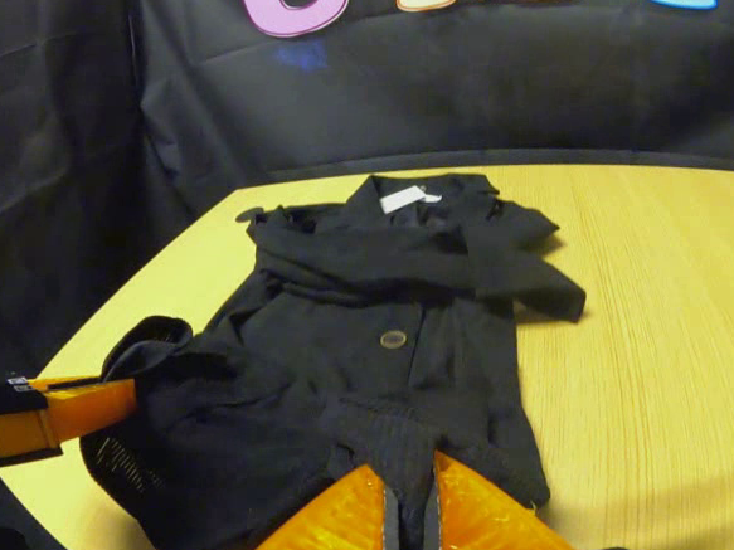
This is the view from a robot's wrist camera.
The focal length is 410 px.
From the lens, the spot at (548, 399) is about 254mm away.
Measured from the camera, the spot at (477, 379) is 269mm away.
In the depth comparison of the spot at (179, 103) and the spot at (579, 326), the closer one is the spot at (579, 326).
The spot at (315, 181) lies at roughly 767mm from the camera.
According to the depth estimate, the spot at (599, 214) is 446mm from the camera.
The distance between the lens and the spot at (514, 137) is 761mm.
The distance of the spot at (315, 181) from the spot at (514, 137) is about 404mm.
